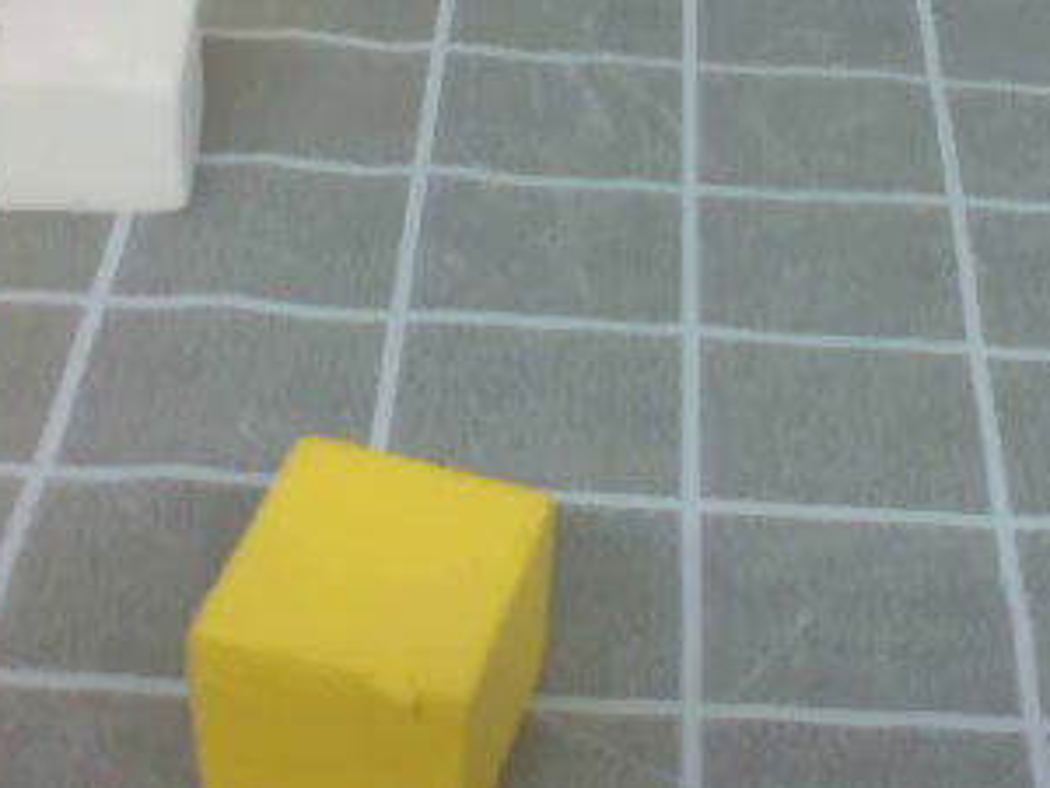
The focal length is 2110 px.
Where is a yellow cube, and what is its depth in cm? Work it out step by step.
Location: (369, 628)
Edges: (209, 603), (530, 689)
Size in the image = sqrt((530 - 209)**2 + (689 - 603)**2) = 332 px
Real size ~ 4.3 cm
Depth = focal length * real size / size in the image = 2110 * 4.3 / 332 = 27.3 cm
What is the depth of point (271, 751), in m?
0.260
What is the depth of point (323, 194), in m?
0.368
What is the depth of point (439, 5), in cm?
41.5
